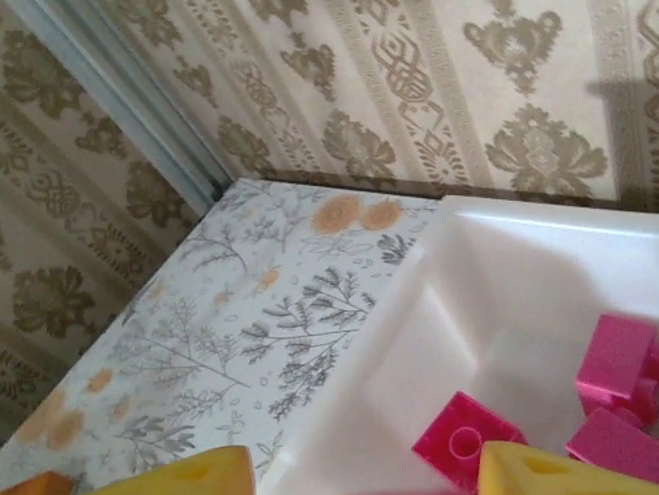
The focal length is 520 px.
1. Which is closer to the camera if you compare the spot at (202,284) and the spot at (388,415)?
the spot at (388,415)
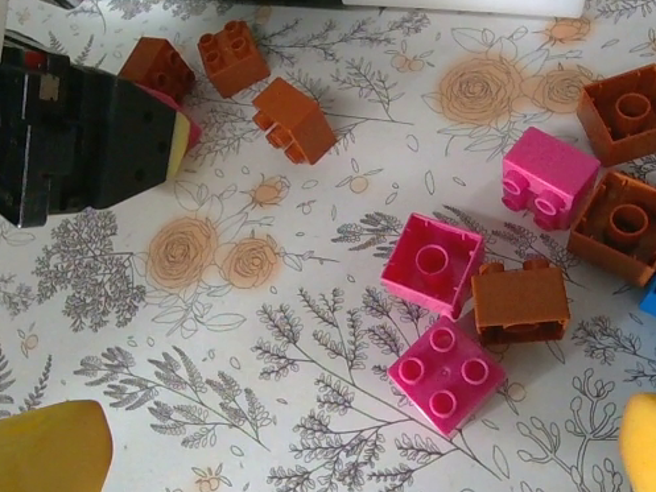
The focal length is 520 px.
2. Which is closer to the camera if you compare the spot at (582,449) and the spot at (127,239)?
the spot at (582,449)
